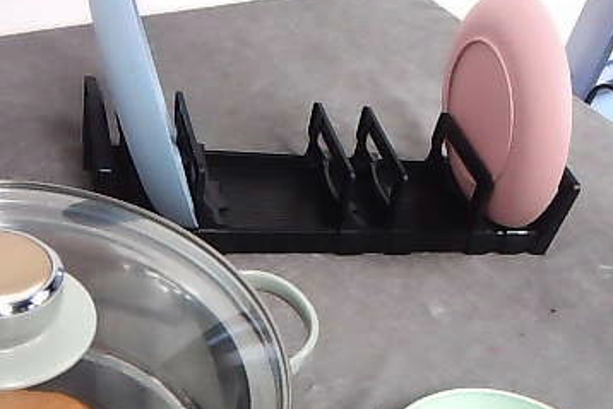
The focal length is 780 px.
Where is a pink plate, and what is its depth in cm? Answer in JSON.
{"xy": [505, 79], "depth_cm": 61.4}
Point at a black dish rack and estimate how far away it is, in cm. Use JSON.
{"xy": [324, 199], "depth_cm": 69.1}
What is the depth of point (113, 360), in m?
0.45
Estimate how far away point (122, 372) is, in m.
0.45
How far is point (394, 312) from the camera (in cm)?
62.9
